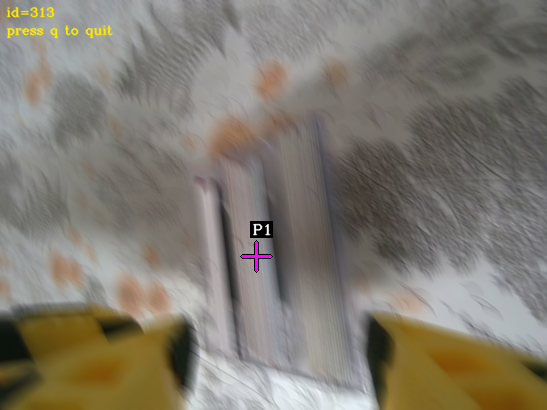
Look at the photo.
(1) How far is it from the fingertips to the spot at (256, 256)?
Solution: 4.6 cm
